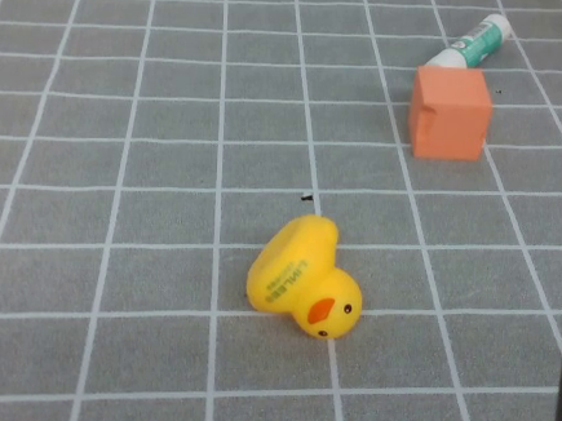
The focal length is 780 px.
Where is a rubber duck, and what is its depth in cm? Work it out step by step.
Pixel: (295, 279)
Edges: (262, 250), (361, 296)
Apparent size = sqrt((361 - 262)^2 + (296 - 250)^2) = 109 px
Actual size ≈ 4.3 cm
Depth = focal length * actual size / apparent size = 780 * 4.3 / 109 = 30.8 cm
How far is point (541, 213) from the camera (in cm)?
37.8
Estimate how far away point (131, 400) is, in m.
0.282
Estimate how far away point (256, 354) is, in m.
0.302
